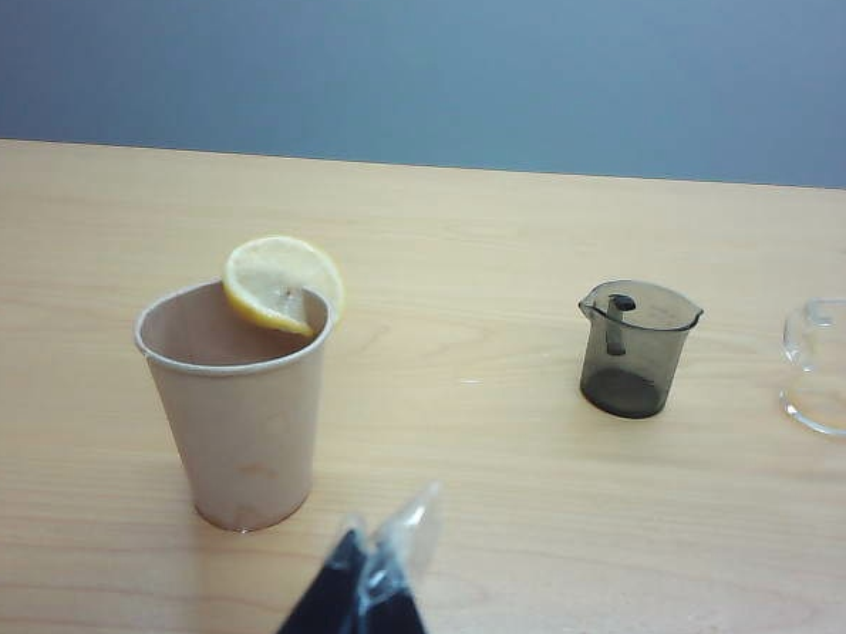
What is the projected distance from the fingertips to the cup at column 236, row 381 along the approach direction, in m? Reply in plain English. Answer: Ignoring sideways offset, the cup at column 236, row 381 is ahead of the fingertips along the gripper's pointing direction by 0.125 m.
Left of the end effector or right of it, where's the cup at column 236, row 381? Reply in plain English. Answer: With respect to the fingers, the cup at column 236, row 381 is located on the left.
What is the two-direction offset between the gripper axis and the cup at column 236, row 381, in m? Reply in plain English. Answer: The in-plane displacement from the gripper axis to the cup at column 236, row 381 amounts to 0.061 m left and 0.061 m down.
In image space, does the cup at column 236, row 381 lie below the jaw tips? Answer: No.
